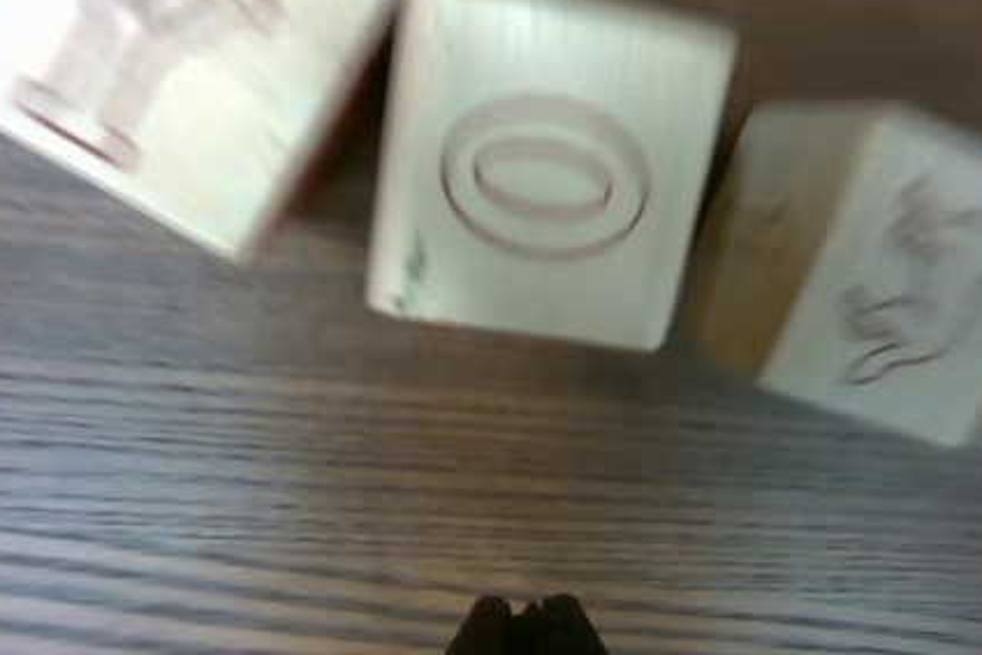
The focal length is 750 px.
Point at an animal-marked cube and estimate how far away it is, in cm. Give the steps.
Location: (888, 237)
Edge pixels: (823, 406), (933, 121)
Size in the image = sqrt((933 - 823)**2 + (406 - 121)**2) = 305 px
Physical size ~ 3.0 cm
Depth = focal length * physical size / size in the image = 750 * 3.0 / 305 = 7.4 cm
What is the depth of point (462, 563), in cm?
11.6
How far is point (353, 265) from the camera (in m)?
0.099
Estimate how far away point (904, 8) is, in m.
0.098
